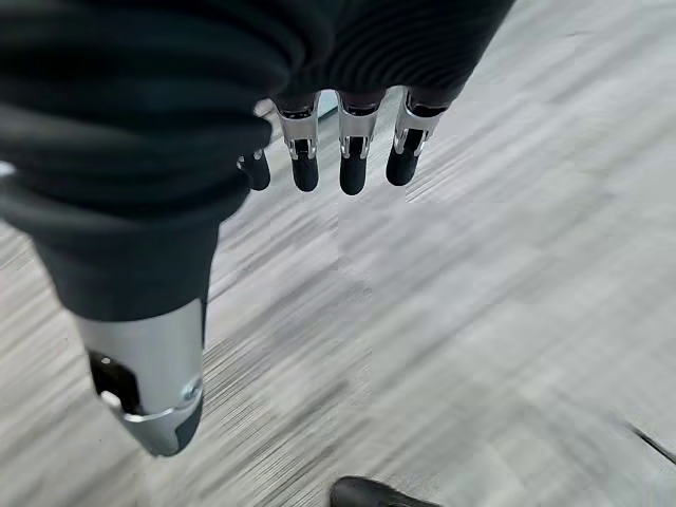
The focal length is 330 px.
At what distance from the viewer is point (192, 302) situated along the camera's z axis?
0.072 m

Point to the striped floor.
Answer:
(507, 274)

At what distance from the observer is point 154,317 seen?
0.067 metres

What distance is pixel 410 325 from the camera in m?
0.629

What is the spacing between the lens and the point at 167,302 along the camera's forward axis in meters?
0.066

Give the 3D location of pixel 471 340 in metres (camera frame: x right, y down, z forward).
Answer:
(0.265, 0.128, 0.594)

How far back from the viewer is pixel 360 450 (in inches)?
22.52

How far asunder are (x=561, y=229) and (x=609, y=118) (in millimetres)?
302

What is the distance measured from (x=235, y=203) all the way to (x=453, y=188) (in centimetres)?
73.4

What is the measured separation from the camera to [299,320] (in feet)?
2.250

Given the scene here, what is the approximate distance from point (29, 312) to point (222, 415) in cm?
64.2

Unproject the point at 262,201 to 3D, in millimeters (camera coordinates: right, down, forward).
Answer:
(-152, -170, 827)

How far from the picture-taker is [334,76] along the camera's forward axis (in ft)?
0.238

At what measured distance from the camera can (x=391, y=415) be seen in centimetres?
58.0

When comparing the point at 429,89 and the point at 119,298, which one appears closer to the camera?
the point at 119,298

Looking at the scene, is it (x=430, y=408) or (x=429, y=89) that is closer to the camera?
(x=429, y=89)

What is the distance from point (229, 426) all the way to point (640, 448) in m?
0.677

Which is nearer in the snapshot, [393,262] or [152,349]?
[152,349]
